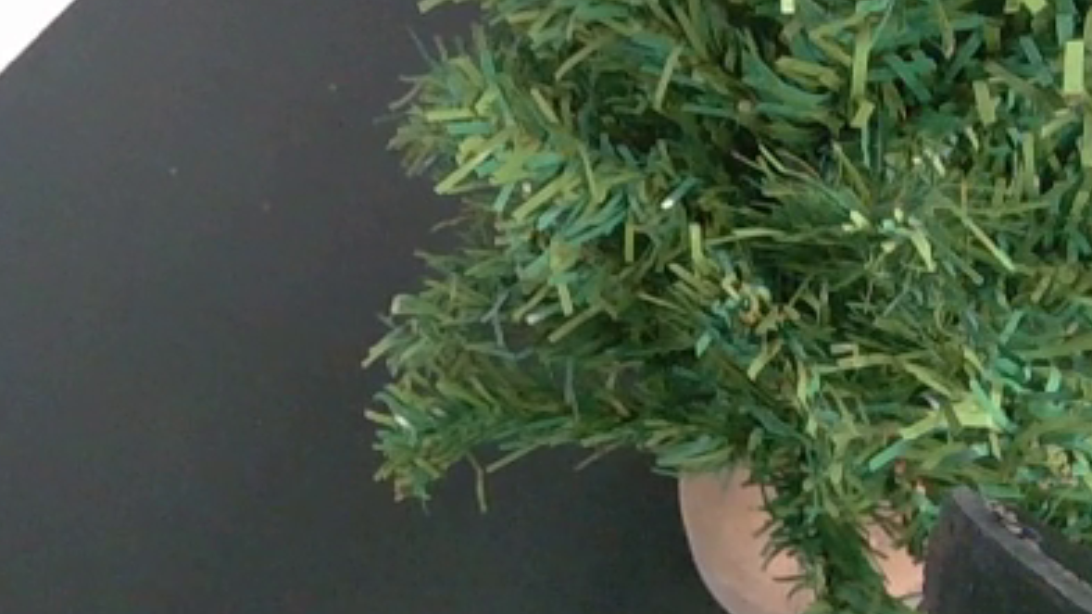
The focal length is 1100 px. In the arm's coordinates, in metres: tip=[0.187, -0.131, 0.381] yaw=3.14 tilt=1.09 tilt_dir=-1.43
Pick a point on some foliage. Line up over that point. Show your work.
Foliage: pixel (993, 201)
Where the gripper would land: below the picture
Gap right in the picture ≈ 0.071 m
Gap up in the picture ≈ 0.063 m
Picture right, in the arm's axes = (cos(yaw), sin(yaw)) = (cos(3.14), sin(3.14)) = (-1.000, 0.002)
Picture up, in the arm's axes = (-sin(yaw), cos(yaw)) = (-0.002, -1.000)
Move = gap right × picture right + gap up × picture up = 0.071 × (-1.000, 0.002) + 0.063 × (-0.002, -1.000) = (-0.071, -0.063) m
Goal = tip + move = (0.187, -0.131) + (-0.071, -0.063) = (0.116, -0.194) m
Length of the move = √((-0.071)² + (-0.063)²) = 0.095 m
Lined up before moving (within 0.02 m)? 0.095 ≥ 0.02, so no
